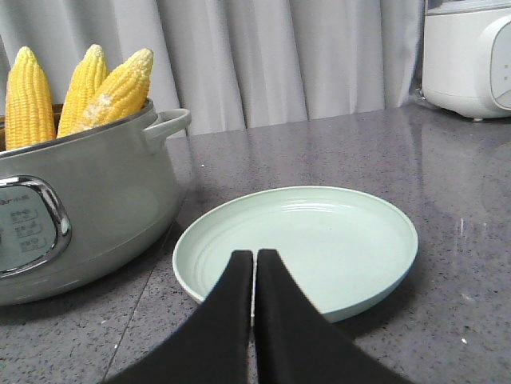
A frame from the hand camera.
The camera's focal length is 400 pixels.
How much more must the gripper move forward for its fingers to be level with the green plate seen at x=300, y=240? Roughly 8.6 inches ahead of the tips.
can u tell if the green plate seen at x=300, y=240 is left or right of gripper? That's right.
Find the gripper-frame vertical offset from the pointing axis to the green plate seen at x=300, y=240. Go 4.4 inches down.
